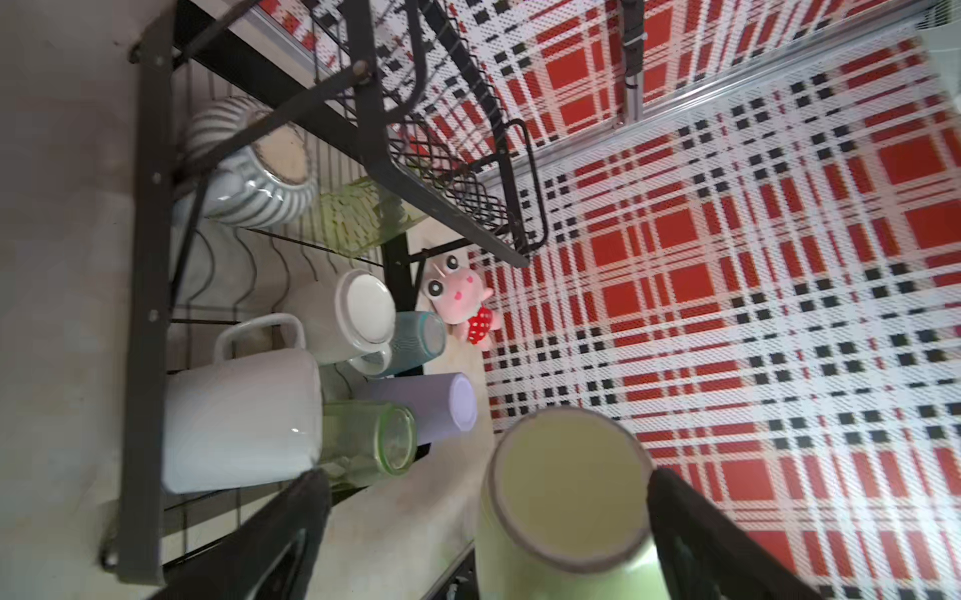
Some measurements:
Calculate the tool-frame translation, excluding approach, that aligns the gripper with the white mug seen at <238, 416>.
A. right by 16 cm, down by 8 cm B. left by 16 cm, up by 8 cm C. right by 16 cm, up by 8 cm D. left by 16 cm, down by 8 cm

D

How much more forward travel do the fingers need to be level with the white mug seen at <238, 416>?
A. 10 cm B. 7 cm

A

